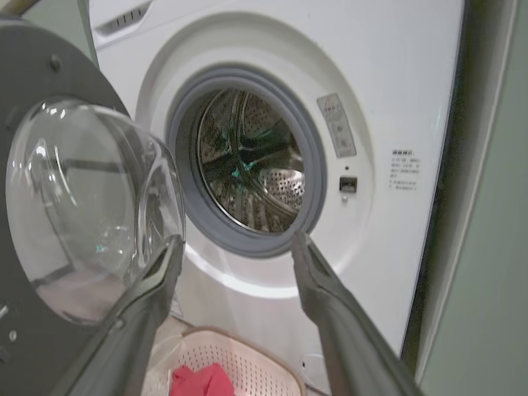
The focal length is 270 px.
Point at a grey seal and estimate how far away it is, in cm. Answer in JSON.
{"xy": [183, 159], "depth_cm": 56.7}
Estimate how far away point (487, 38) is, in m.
0.23
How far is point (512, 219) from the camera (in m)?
0.27
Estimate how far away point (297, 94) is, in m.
0.36
